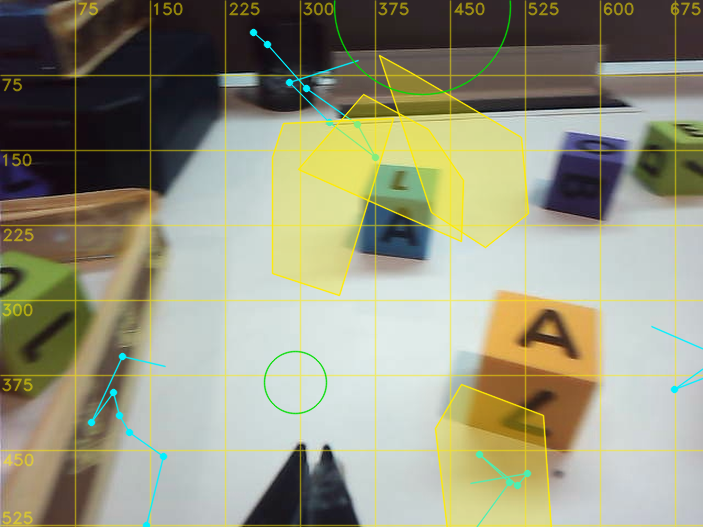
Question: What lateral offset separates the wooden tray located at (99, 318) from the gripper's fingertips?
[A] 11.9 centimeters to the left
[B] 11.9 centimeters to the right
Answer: [A] 11.9 centimeters to the left

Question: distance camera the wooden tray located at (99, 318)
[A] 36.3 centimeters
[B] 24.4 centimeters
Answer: [B] 24.4 centimeters

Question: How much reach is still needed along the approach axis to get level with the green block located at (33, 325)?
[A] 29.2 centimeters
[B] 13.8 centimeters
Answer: [B] 13.8 centimeters

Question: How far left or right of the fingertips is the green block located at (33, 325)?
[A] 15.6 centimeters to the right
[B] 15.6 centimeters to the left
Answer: [B] 15.6 centimeters to the left

